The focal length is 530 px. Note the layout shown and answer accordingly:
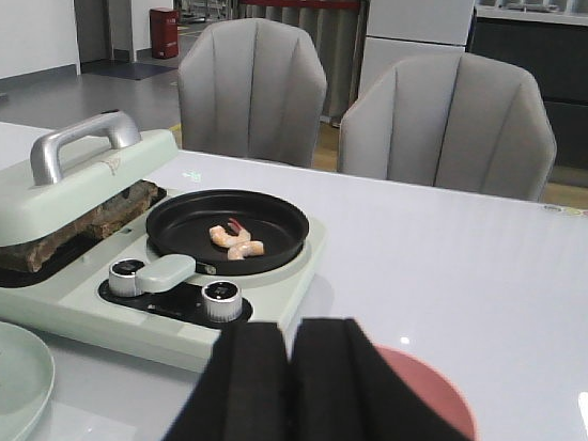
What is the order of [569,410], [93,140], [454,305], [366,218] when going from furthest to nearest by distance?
1. [366,218]
2. [93,140]
3. [454,305]
4. [569,410]

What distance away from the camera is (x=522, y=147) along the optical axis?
3.837 feet

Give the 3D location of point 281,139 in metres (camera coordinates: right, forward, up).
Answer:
(-0.042, 1.803, 0.279)

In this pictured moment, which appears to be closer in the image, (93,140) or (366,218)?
(93,140)

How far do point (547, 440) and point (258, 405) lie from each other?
40.7 centimetres

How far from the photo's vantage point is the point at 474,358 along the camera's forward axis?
49.4cm

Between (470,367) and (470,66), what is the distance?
974 millimetres

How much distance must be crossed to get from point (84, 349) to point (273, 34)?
58.85 inches

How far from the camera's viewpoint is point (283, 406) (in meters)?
0.084

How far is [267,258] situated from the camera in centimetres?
47.3

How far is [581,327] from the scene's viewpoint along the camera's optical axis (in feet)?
1.813

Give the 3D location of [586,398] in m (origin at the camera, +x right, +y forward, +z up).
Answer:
(0.246, 0.456, -0.150)

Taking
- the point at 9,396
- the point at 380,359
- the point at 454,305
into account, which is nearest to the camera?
the point at 380,359

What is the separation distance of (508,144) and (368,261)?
0.717 m

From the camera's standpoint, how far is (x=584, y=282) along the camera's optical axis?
639 millimetres

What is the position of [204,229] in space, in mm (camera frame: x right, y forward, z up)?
(-95, 558, -9)

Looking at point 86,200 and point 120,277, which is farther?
point 86,200

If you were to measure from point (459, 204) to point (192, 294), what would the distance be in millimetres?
523

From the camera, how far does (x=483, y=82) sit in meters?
1.251

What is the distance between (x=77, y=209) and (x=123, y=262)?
59 millimetres

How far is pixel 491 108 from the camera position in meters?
1.236

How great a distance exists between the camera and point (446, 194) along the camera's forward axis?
0.861 metres

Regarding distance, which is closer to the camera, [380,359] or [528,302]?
[380,359]
